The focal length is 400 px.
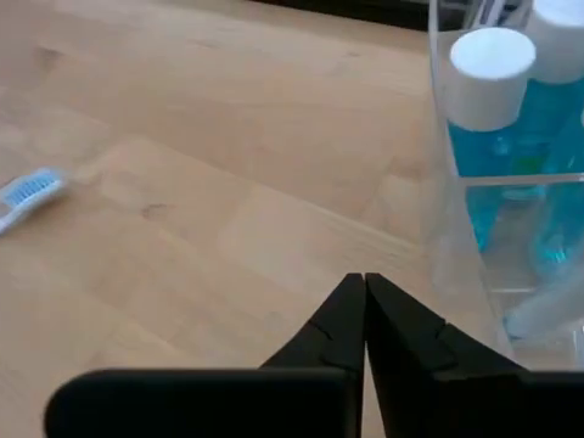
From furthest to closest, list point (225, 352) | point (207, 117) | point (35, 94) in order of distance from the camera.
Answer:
1. point (35, 94)
2. point (207, 117)
3. point (225, 352)

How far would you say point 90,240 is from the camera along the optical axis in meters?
0.221

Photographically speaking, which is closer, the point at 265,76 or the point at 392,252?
the point at 392,252

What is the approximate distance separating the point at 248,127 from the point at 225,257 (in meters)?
0.088

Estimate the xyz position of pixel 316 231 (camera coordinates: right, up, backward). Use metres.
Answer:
(0.013, -0.006, -0.192)

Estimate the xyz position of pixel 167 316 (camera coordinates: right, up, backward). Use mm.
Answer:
(-57, -45, -185)

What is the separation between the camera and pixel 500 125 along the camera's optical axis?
0.111 m

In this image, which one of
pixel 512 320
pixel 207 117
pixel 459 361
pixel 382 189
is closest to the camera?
pixel 459 361

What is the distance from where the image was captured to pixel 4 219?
24.0 centimetres

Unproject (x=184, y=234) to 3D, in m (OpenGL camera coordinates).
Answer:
(-0.056, -0.008, -0.209)

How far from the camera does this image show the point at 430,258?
171 mm

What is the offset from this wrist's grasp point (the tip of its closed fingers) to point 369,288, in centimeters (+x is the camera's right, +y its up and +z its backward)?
(-0.2, 0.3, 1.8)

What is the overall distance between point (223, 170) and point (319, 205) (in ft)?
0.206

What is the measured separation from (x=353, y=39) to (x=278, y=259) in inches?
6.68

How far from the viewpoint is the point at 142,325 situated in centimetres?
18.6

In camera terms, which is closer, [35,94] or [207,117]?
[207,117]

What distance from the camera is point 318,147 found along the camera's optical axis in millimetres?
221

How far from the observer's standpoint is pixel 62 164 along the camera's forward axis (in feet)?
0.854

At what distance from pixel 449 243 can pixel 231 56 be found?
20.5 cm

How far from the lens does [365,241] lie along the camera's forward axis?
183 mm

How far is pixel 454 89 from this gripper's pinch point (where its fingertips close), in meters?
0.064

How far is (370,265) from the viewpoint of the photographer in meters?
0.176

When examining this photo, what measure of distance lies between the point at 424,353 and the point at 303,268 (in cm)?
12.4

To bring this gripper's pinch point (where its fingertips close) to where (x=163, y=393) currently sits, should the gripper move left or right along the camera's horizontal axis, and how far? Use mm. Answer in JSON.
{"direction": "left", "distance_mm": 31}

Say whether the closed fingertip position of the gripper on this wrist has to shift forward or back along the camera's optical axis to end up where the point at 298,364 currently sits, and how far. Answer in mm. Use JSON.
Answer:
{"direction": "back", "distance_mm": 49}

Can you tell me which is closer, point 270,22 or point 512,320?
point 512,320

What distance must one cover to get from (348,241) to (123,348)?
4.47 inches
